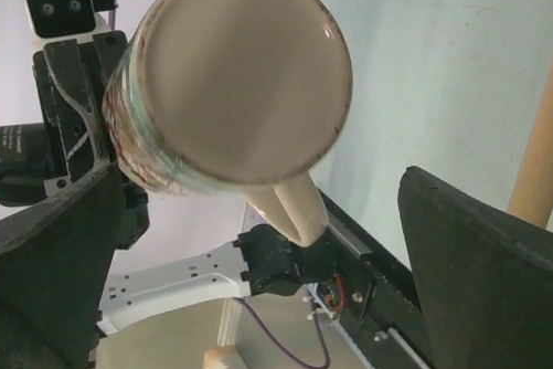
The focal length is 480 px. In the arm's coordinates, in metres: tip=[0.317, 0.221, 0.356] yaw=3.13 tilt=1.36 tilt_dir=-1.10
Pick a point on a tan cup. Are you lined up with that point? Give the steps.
Tan cup: pixel (231, 91)
Going straight down, the gripper lands at: (260, 172)
Error right in the image: about 0.001 m
Error up in the image: about 0.025 m
Image right, in the arm's axes = (cos(yaw), sin(yaw)) = (cos(3.13), sin(3.13)) = (-1.000, 0.012)
Image up, in the arm's axes = (-sin(yaw), cos(yaw)) = (-0.012, -1.000)
Move = error right * image right + error up * image up = 0.001 * (-1.000, 0.012) + 0.025 * (-0.012, -1.000) = (-0.001, -0.025) m
Goal = tip + move = (0.317, 0.221) + (-0.001, -0.025) = (0.316, 0.196) m
Length of the move = sqrt((-0.001)^2 + (-0.025)^2) = 0.025 m
Lined up (within 0.02 m)? 0.025 >= 0.02, so no
